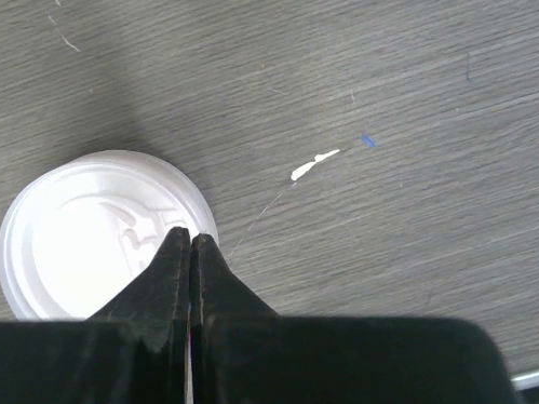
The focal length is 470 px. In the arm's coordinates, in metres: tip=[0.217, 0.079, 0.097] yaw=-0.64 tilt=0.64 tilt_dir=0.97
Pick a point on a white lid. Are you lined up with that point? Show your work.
White lid: pixel (90, 219)
Where the gripper would land if it went straight down: (199, 182)
Offset right in the picture ~ -0.035 m
Offset up in the picture ~ 0.004 m
Picture right, in the arm's axes = (cos(yaw), sin(yaw)) = (cos(-0.64), sin(-0.64)) = (0.802, -0.597)
Picture up, in the arm's axes = (-sin(yaw), cos(yaw)) = (0.597, 0.802)
Move = offset right * picture right + offset up * picture up = -0.035 * (0.802, -0.597) + 0.004 * (0.597, 0.802) = (-0.026, 0.024) m
Goal = tip + move = (0.217, 0.079) + (-0.026, 0.024) = (0.191, 0.103) m
Distance to move = sqrt((-0.026)**2 + 0.024**2) = 0.035 m
Lined up (within 0.02 m)? 0.035 >= 0.02, so no
